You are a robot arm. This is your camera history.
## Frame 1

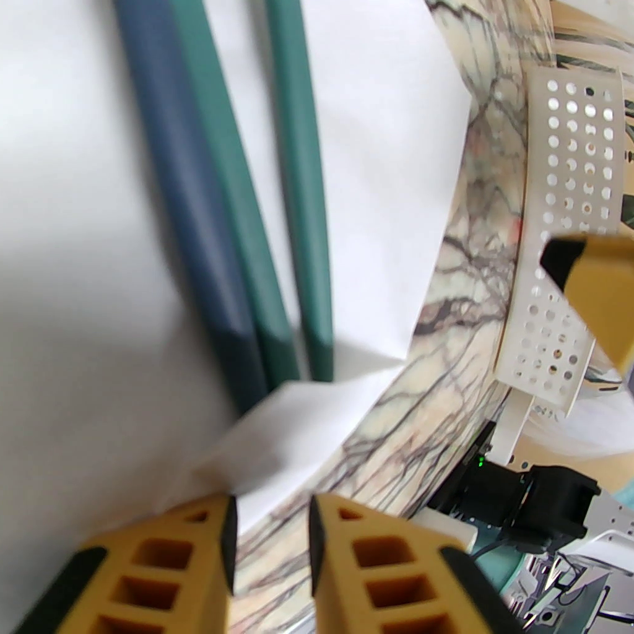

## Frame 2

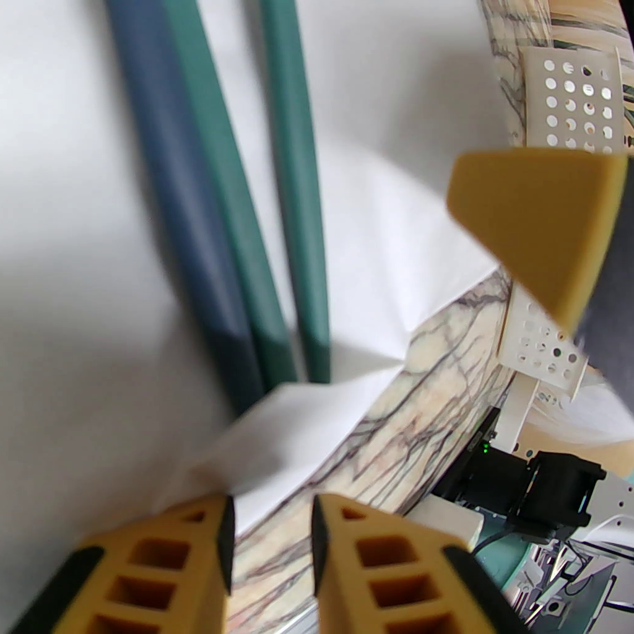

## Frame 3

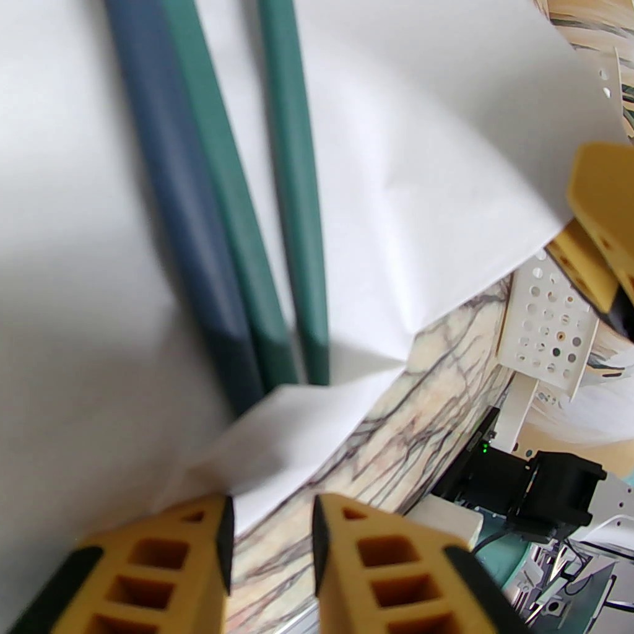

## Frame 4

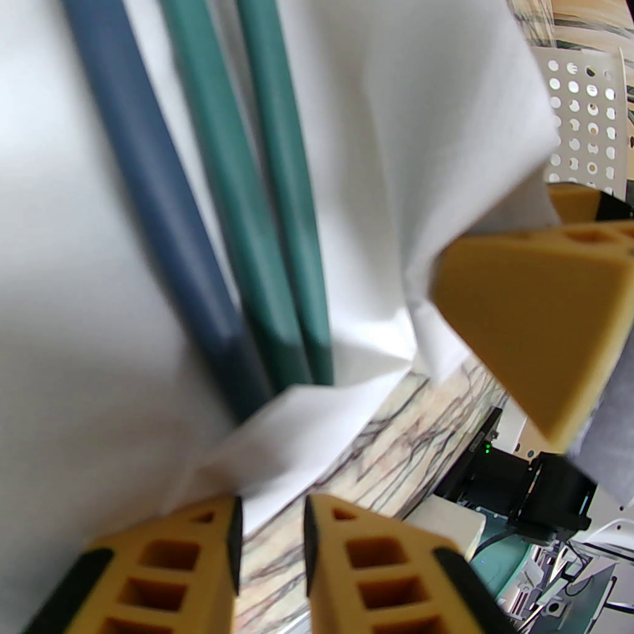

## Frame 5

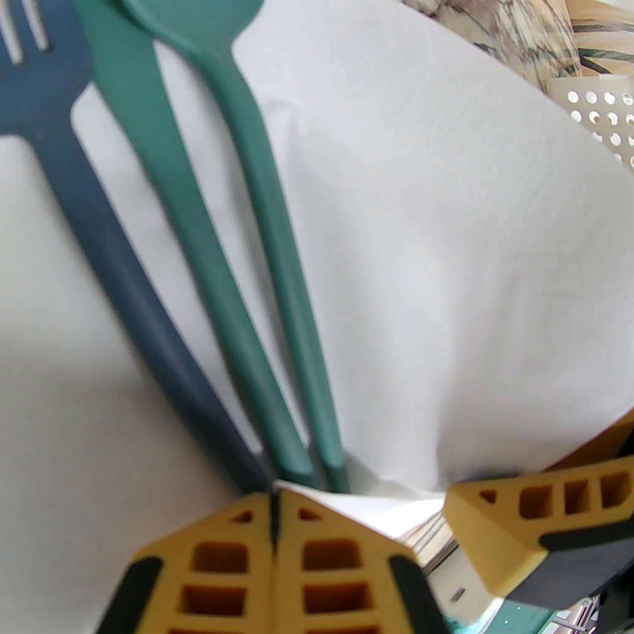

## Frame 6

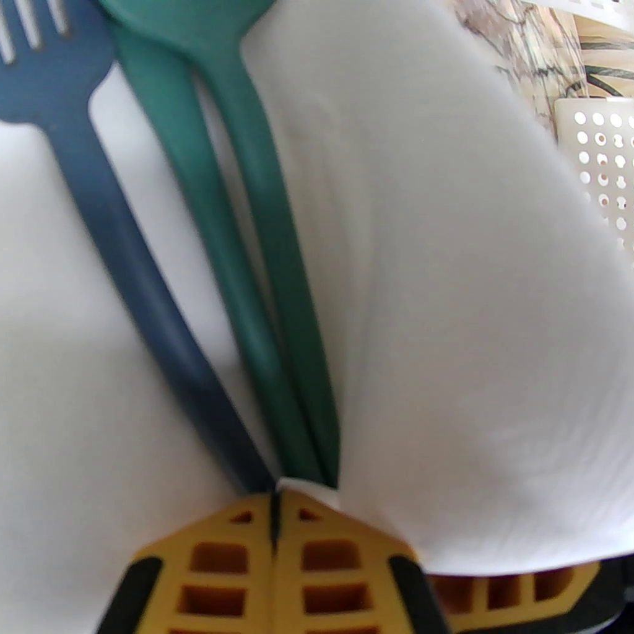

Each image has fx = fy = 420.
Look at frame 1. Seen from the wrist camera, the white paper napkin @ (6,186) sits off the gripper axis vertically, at 3 inches up.
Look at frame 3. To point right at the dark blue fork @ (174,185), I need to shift 0 inches to the left and 3 inches up.
